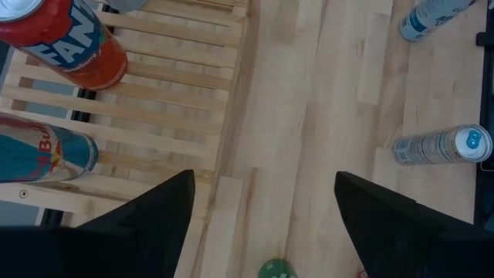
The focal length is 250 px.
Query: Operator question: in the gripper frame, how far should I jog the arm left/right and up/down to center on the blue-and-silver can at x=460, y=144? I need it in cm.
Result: Right by 27.2 centimetres, down by 6.0 centimetres.
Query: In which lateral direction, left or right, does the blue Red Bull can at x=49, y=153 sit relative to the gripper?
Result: Left.
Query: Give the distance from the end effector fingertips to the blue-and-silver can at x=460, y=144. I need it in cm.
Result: ~35.2 centimetres.
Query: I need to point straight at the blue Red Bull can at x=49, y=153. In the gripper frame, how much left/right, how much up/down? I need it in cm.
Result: Left by 17.0 centimetres, down by 2.1 centimetres.
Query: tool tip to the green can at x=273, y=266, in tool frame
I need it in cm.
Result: Right by 2.8 centimetres, down by 26.5 centimetres, forward by 20.6 centimetres.
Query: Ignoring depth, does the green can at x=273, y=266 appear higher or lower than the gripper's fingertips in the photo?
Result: Lower.
